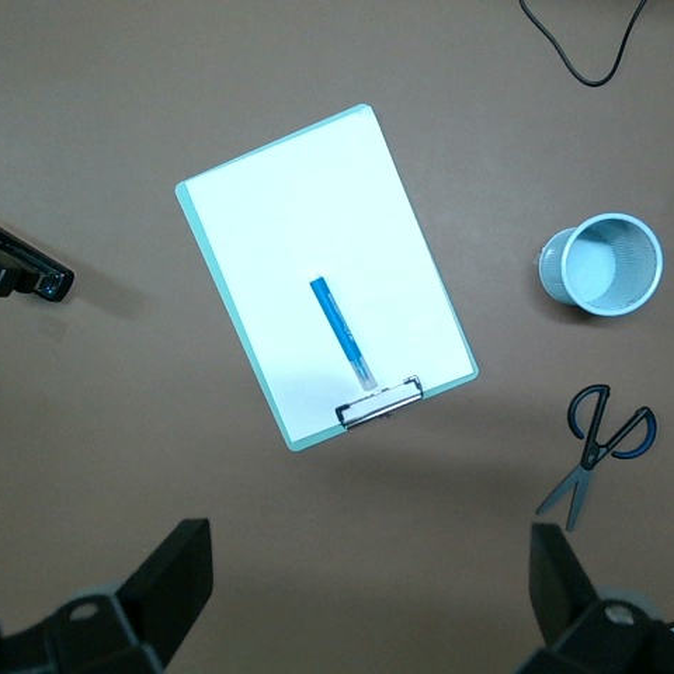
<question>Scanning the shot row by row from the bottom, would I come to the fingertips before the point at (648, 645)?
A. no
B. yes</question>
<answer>A. no</answer>
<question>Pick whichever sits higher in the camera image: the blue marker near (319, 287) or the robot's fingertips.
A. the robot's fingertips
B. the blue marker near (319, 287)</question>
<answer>B. the blue marker near (319, 287)</answer>
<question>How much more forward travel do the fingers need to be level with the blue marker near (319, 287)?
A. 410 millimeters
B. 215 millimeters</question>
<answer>A. 410 millimeters</answer>
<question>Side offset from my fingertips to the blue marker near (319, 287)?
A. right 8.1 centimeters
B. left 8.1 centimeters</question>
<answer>B. left 8.1 centimeters</answer>
